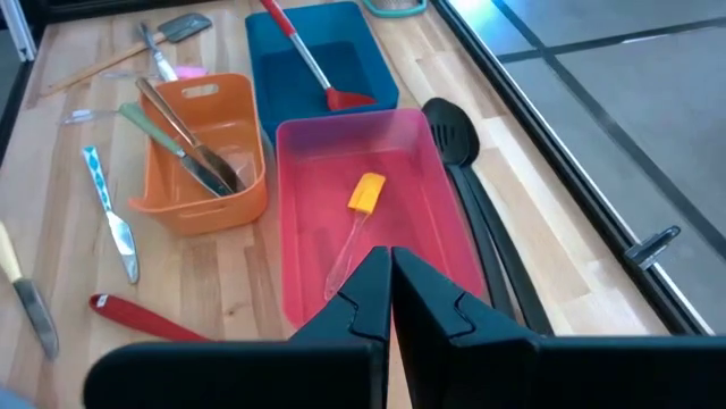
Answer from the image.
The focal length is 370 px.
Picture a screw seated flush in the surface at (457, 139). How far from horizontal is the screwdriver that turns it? 73°
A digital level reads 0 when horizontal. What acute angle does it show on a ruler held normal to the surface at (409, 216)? 89°
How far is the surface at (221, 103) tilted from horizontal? 79°
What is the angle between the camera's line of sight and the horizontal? 57°
